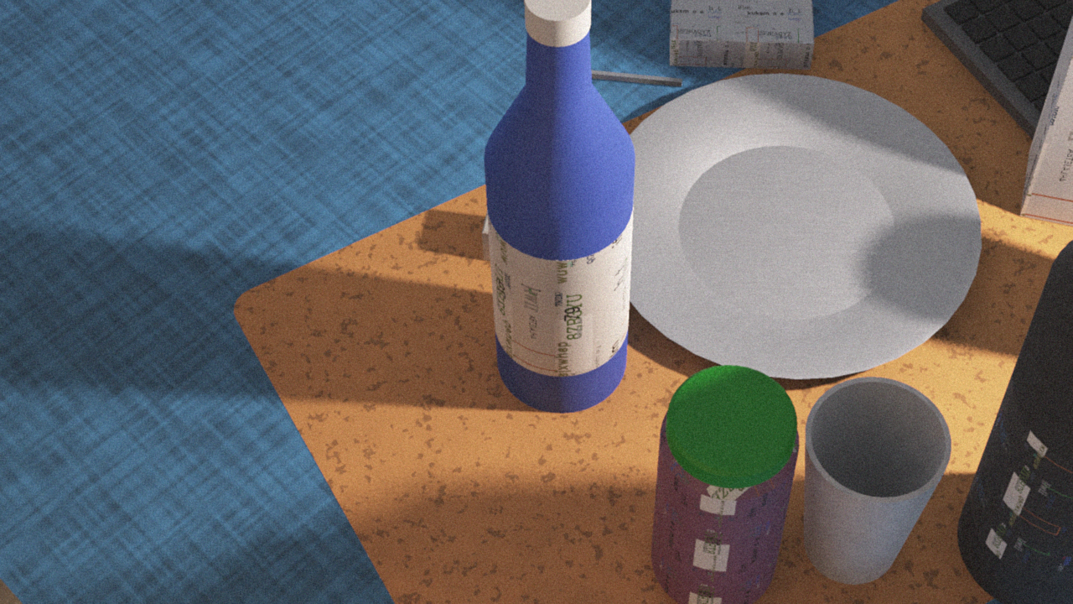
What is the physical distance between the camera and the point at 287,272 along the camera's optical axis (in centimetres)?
111.4

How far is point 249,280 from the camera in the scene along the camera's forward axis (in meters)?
1.111

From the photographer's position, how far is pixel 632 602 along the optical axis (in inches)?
38.83

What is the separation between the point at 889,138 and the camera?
1148 mm

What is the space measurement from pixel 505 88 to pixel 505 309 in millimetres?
246

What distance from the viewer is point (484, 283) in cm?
110.7

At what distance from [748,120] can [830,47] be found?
0.092m

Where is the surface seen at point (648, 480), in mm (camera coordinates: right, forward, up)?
(63, 1028, -100)

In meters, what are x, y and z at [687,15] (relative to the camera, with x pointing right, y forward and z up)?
(0.098, 1.191, 0.186)

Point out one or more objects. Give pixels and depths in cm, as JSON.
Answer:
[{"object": "cup", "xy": [873, 460], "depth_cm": 98.0}, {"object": "bottle", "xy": [560, 222], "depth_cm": 90.4}]

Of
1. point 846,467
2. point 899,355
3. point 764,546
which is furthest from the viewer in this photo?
point 899,355

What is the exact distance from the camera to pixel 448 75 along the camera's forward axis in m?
1.201

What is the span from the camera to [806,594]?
0.987 meters

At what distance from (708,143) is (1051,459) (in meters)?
0.365

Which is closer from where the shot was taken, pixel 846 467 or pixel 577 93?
pixel 577 93

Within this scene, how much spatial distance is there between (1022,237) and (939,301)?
8.3cm

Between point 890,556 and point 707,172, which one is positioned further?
point 707,172

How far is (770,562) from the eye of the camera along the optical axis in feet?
3.126
